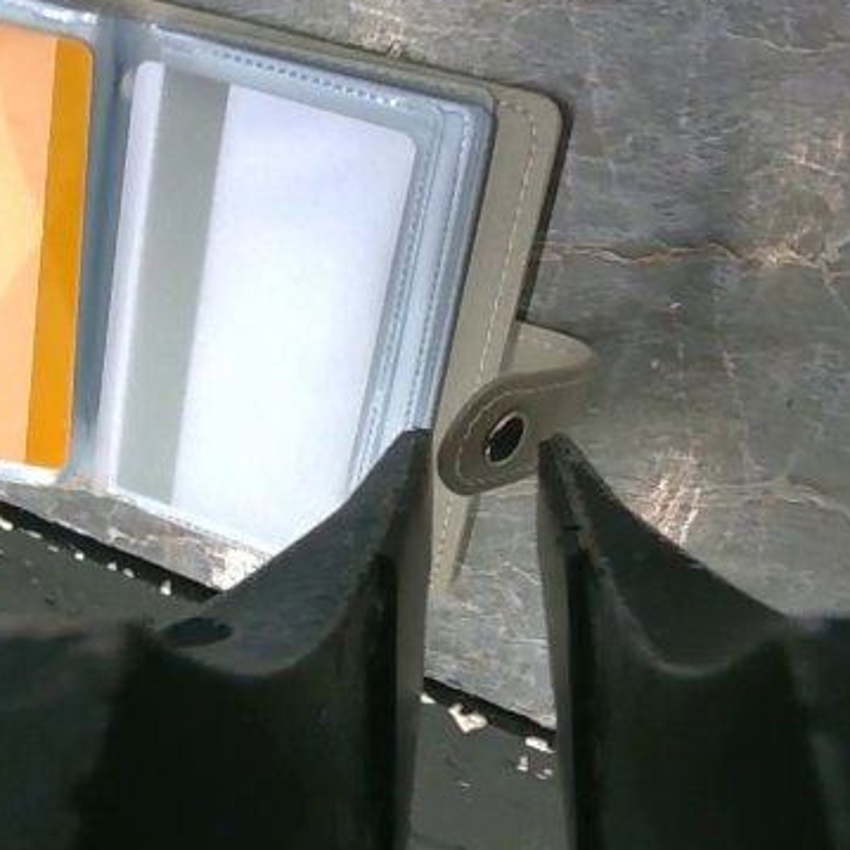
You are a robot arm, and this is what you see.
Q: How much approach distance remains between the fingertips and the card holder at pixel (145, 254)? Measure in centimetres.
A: Approximately 4.5 cm
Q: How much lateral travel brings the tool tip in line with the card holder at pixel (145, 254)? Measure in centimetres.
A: 6.4 cm to the left
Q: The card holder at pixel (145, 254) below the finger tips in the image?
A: No
